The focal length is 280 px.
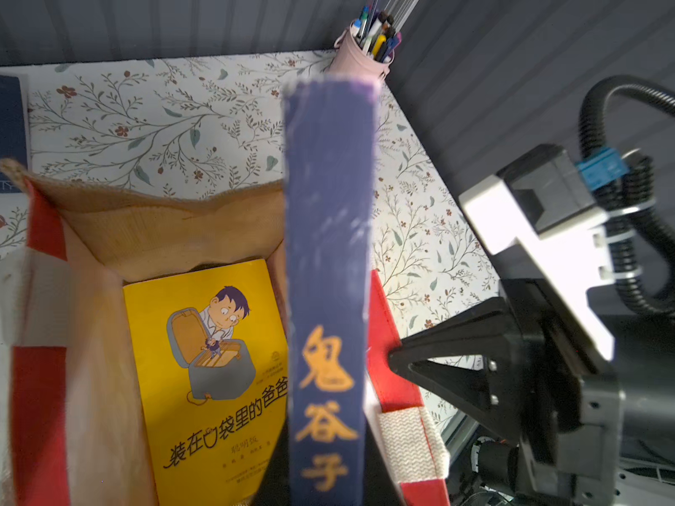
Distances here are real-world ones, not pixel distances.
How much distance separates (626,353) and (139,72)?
58.1 centimetres

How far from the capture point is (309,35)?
56.8 cm

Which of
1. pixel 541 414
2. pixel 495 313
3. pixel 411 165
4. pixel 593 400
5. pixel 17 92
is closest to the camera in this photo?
pixel 593 400

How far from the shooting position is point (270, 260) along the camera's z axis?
0.339 meters

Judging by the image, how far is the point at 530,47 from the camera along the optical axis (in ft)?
1.629

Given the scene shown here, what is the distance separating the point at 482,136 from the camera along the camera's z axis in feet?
1.965

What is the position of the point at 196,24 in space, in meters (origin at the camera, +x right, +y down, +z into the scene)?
(-0.220, -0.332, 0.428)

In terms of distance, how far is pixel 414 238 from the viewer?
57.1 cm

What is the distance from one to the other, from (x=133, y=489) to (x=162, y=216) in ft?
0.592

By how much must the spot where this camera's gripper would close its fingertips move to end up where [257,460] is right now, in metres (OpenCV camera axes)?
(-0.073, 0.138, 0.177)

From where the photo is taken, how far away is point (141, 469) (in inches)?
8.24

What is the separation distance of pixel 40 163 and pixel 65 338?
0.299 metres

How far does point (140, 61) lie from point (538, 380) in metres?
0.578

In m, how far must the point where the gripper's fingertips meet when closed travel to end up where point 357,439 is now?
0.046

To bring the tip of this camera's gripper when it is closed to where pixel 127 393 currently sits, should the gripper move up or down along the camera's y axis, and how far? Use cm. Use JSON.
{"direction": "down", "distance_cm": 5.4}

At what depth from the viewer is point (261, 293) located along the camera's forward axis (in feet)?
1.064

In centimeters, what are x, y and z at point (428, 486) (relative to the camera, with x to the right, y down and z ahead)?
(6.1, 14.8, 19.5)

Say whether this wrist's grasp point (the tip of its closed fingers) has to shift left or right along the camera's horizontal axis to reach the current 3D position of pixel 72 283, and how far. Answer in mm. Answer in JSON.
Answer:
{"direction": "left", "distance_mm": 153}

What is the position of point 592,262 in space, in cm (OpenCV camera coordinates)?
(11.8, 0.4, 13.8)

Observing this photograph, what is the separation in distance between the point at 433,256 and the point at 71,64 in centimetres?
64.1

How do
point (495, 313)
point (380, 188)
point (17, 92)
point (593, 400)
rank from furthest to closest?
point (380, 188) → point (17, 92) → point (495, 313) → point (593, 400)

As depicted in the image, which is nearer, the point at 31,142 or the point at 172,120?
the point at 31,142

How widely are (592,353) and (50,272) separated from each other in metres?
0.261

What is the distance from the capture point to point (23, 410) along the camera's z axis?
0.378ft

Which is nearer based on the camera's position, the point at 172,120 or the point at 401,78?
the point at 172,120

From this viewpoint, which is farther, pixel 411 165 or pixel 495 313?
pixel 411 165

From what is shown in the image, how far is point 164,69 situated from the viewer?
1.393 feet
